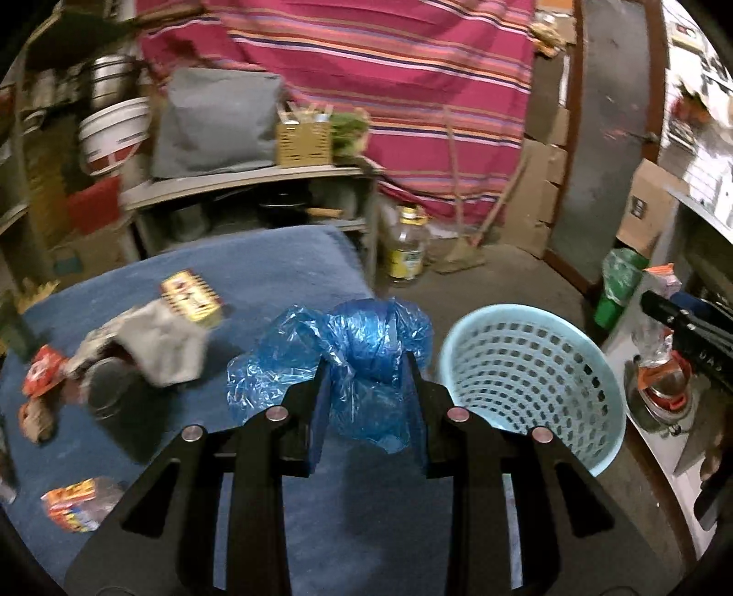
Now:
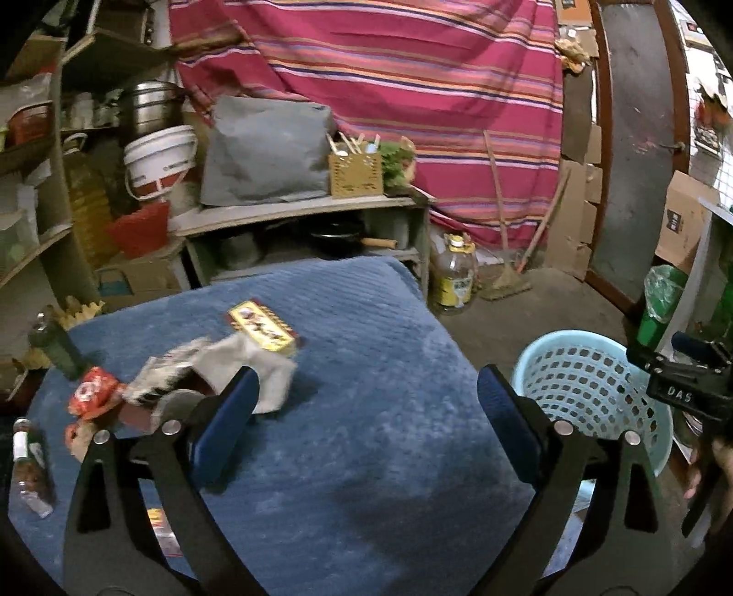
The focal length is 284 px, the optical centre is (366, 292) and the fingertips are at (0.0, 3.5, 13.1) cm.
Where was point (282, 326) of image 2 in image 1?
[210, 295]
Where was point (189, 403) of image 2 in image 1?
[113, 371]
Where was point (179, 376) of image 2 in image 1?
[105, 346]
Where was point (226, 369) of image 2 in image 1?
[145, 338]
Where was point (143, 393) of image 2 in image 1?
[77, 366]
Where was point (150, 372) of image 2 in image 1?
[87, 345]
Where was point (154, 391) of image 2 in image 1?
[85, 363]
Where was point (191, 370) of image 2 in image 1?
[112, 339]
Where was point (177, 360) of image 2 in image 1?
[109, 331]
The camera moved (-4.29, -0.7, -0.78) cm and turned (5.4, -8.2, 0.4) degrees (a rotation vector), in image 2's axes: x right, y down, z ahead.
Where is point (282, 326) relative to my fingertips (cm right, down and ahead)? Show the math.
In image 1: (210, 295)
Lens distortion: too large to triangulate
Depth ≈ 34.8 cm
Right of the camera ≈ -10.7 cm
Down from the camera ≈ 4.3 cm
Offset = (right, down, depth) - fingertips = (-10.7, 4.3, 34.8) - (0.0, 3.5, 13.1) = (-10.7, 0.8, 21.7) cm
Between the fingers? no
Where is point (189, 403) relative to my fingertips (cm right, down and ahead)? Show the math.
In image 1: (113, 371)
Lens distortion: too large to triangulate
Depth ≈ 18.6 cm
Right of the camera ≈ -14.4 cm
Down from the camera ≈ 9.0 cm
Offset = (right, down, depth) - fingertips = (-14.4, 9.0, 18.6) - (0.0, 3.5, 13.1) = (-14.4, 5.5, 5.5) cm
Between the fingers? no
